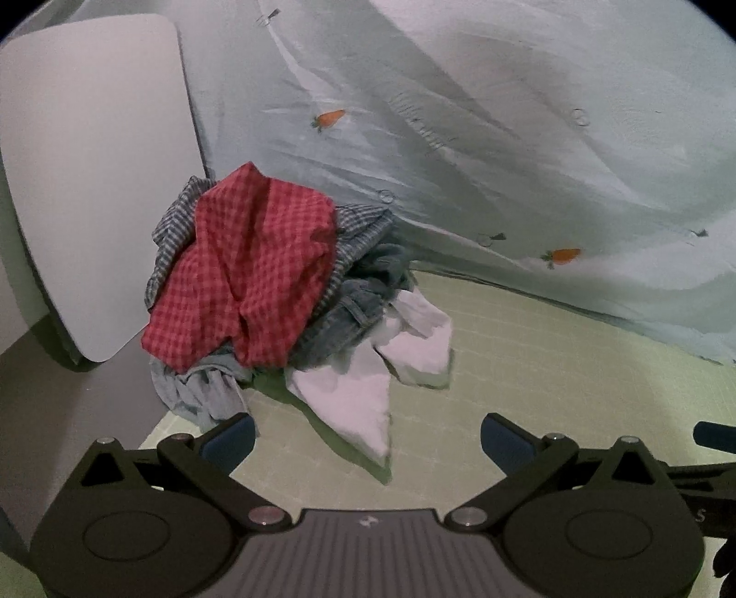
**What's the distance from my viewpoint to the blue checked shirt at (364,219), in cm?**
48.1 centimeters

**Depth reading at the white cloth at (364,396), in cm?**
38.2 centimeters

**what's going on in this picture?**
a robot gripper faces a heap of clothes on a pale green surface, with a light sheet with carrot prints hanging behind it.

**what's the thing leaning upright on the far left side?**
it's a plain pale panel with rounded corners.

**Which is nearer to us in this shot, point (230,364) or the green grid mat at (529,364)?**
point (230,364)

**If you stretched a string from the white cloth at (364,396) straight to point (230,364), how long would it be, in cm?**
17.0 centimeters

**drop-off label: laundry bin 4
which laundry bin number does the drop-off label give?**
bin 4

